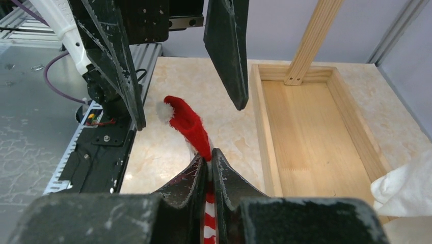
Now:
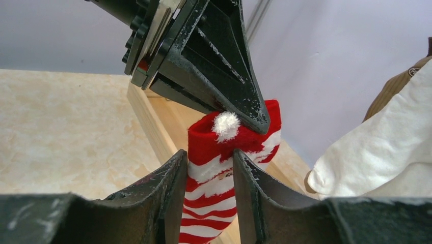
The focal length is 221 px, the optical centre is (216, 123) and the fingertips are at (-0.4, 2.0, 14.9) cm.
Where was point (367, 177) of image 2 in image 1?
[425, 199]
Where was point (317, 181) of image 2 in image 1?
[380, 186]
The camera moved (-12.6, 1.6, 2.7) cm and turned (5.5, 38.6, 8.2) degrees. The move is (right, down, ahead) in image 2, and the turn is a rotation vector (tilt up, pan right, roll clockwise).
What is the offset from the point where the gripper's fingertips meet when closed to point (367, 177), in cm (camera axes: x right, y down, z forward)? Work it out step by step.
Same point in image 1: (425, 199)
Lens distortion: small
With the camera's turn undone = (425, 199) rotated by (-5.5, -38.6, -8.2) degrees = (244, 185)
Parallax in x = 244 - 367 = -123 px
Pixels from centre = 244 - 216 = 28 px
Depth = (focal length * move right - pixels from centre * move ahead) / parallax = (221 * (-12.6) - 28 * 2.7) / (-123) = (-2784.6 - 75.6) / (-123) = -2860.2 / (-123) = 23.3 cm
Right of the camera ≈ 16.1 cm
Down from the camera ≈ 5.7 cm
Offset = (right, down, depth) - fingertips = (16.1, 5.7, 23.3) - (-0.4, 2.0, 14.9) = (16.5, 3.7, 8.4) cm
Between the fingers? no
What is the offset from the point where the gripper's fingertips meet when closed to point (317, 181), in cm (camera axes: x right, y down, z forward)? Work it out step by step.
Same point in image 1: (380, 186)
Lens distortion: small
With the camera's turn undone = (380, 186) rotated by (-5.5, -38.6, -8.2) degrees = (217, 184)
Parallax in x = 217 - 317 = -100 px
Pixels from centre = 217 - 216 = 1 px
Depth = (focal length * move right - pixels from centre * move ahead) / parallax = (221 * (-12.6) - 1 * 2.7) / (-100) = (-2784.6 - 2.7) / (-100) = -2787.3 / (-100) = 27.9 cm
Right of the camera = (x - centre x) * depth / focal length = (317 - 216) * 27.9 / 221 = 12.8 cm
Down from the camera = (y - centre y) * depth / focal length = (181 - 123) * 27.9 / 221 = 7.3 cm
Offset = (right, down, depth) - fingertips = (12.8, 7.3, 27.9) - (-0.4, 2.0, 14.9) = (13.2, 5.3, 13.0) cm
Between the fingers? no
